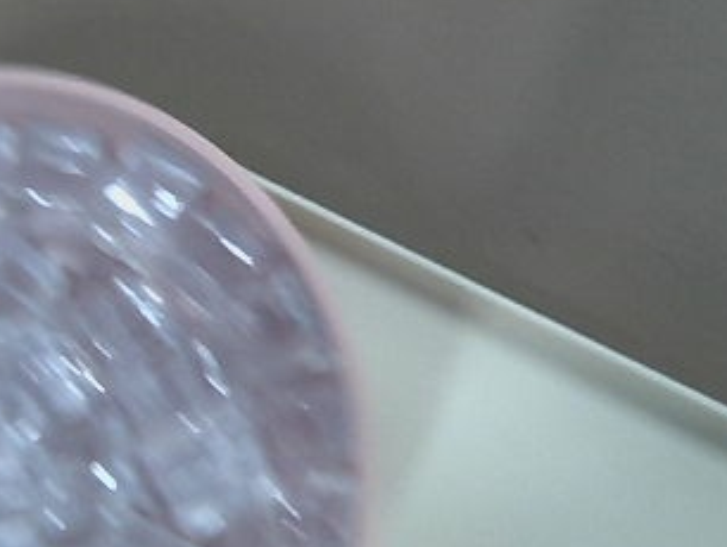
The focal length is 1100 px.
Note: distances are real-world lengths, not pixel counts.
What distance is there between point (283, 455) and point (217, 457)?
1.7cm

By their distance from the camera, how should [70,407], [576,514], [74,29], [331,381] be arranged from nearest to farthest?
[331,381]
[70,407]
[576,514]
[74,29]

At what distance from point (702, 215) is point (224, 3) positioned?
0.528 feet

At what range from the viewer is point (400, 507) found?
12.38 inches

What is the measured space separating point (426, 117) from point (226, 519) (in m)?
0.133

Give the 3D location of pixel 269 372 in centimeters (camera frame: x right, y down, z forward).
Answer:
(-2.2, 2.3, 26.2)

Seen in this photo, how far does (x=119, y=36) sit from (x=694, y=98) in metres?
0.181

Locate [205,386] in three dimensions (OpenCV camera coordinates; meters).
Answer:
(-0.039, 0.028, 0.269)

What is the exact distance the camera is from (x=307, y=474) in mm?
263

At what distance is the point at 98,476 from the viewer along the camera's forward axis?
275 millimetres

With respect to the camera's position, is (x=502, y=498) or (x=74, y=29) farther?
(x=74, y=29)

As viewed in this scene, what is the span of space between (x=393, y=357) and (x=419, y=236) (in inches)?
1.45

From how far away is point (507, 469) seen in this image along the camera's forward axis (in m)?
0.310

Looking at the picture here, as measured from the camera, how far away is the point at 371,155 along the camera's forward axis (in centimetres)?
33.3

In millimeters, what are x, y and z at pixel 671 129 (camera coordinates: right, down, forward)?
(88, -41, 317)

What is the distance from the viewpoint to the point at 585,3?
1.071ft

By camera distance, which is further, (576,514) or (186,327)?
(576,514)

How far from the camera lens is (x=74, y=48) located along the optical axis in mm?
357

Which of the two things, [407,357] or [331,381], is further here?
[407,357]

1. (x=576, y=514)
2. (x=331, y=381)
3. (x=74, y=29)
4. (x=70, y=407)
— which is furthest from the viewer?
(x=74, y=29)

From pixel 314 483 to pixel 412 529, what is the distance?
0.061m

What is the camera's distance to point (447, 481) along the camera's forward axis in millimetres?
313

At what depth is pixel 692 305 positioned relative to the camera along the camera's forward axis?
308 millimetres
